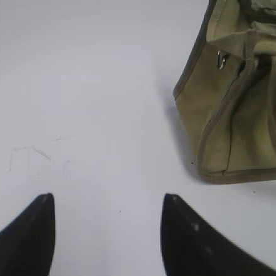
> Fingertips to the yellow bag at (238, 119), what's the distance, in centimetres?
25.2 centimetres
